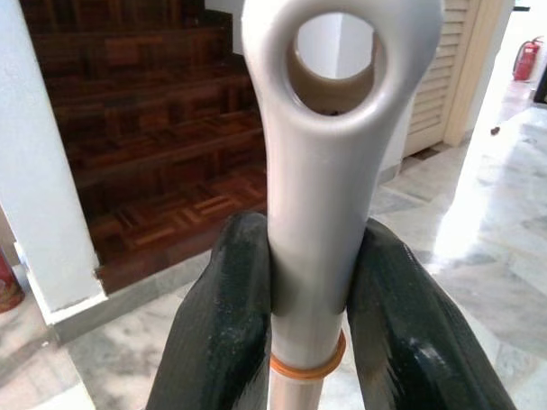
What's the depth to pixel (493, 339)?
1) 100.9 centimetres
2) 150.7 centimetres
3) 225.2 centimetres
4) 67.5 centimetres
Answer: 1
Need depth of pixel (74, 202) from the camera.
1) 87.2 centimetres
2) 20.6 centimetres
3) 42.4 centimetres
Answer: 1
Quick one: depth of pixel (175, 290)?
1) 116.9 centimetres
2) 34.8 centimetres
3) 63.7 centimetres
Answer: 1
Need depth of pixel (372, 113) from the camera.
1) 13.9 centimetres
2) 5.8 centimetres
3) 21.4 centimetres
4) 9.0 centimetres
Answer: 2
